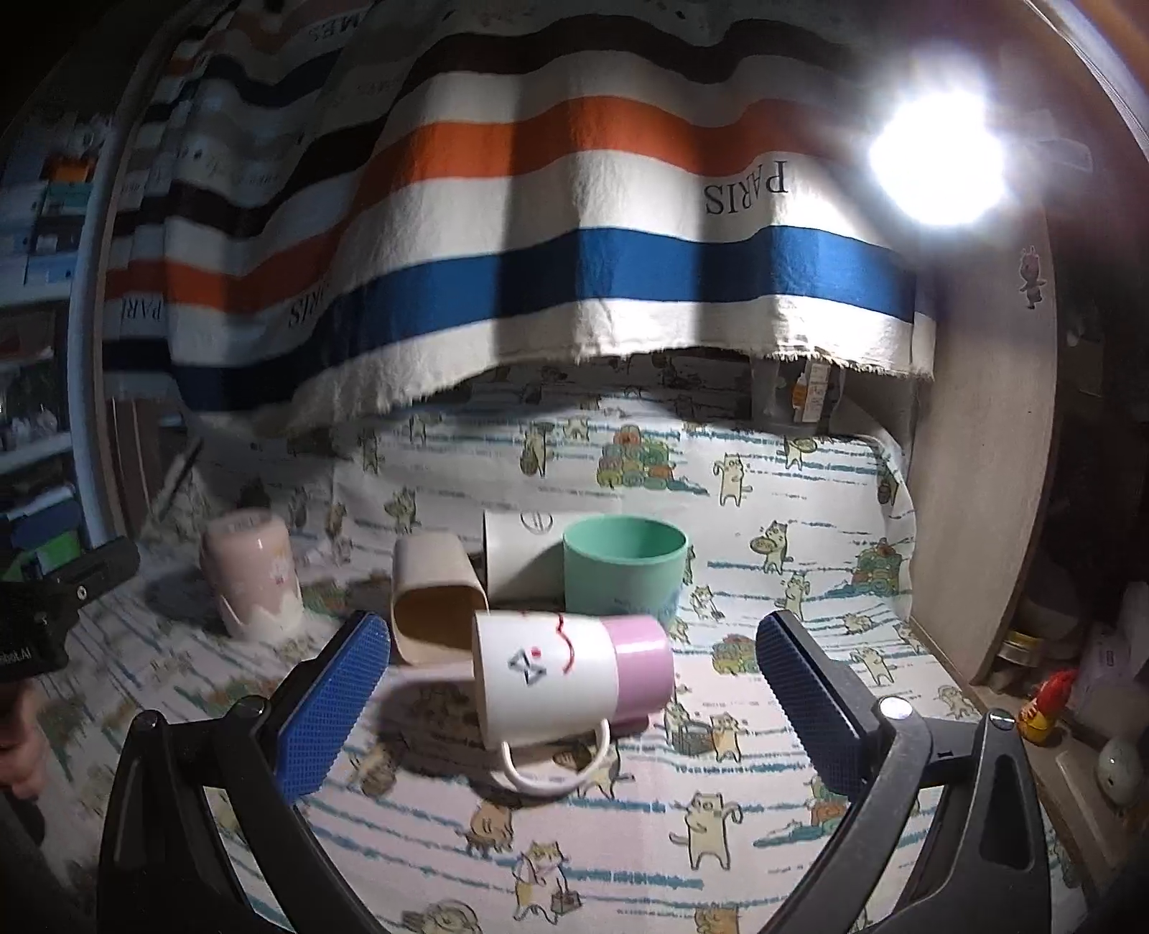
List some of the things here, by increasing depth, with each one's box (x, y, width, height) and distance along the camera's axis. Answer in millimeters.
white mug: [473, 611, 201, 184], 202 mm
pink cup: [603, 616, 71, 107], 227 mm
beige cup: [200, 509, 103, 133], 263 mm
green cup: [564, 515, 125, 112], 282 mm
white cup: [484, 500, 135, 106], 354 mm
beige cup: [391, 532, 97, 133], 359 mm

